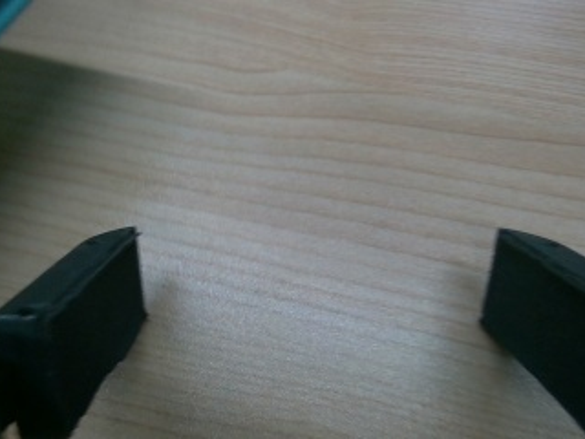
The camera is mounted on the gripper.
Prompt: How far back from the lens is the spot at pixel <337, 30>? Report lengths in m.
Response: 0.145 m

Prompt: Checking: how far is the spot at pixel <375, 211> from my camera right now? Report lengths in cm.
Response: 11.4 cm

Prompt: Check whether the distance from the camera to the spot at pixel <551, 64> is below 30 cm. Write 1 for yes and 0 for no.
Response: 1

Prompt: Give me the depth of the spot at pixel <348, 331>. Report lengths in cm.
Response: 10.0 cm

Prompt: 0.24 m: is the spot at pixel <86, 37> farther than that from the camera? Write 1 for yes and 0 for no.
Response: 0

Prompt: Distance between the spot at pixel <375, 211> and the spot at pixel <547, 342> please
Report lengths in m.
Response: 0.054 m

